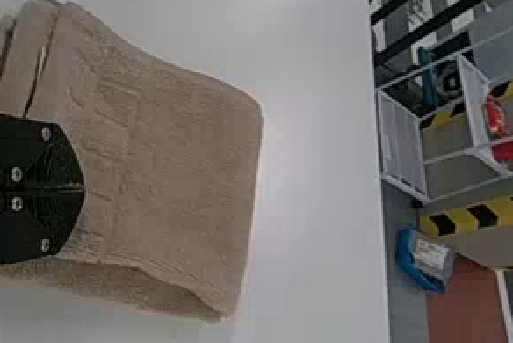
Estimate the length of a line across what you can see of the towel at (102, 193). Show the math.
Real size ≈ 17.0 cm
Opposite edges: (81, 294), (134, 48)
Size in pixels = √((134 − 81)² + (294 − 48)²) = 252 px
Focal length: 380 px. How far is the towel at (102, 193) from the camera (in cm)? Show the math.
Depth = focal length × real size ÷ size in pixels = 380 × 17.0 ÷ 252 = 25.6 cm
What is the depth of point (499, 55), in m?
2.009
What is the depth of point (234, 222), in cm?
28.9
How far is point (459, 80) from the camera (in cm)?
219.8
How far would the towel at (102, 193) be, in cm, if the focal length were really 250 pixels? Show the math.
Depth = focal length × real size ÷ size in pixels = 250 × 17.0 ÷ 252 = 16.9 cm
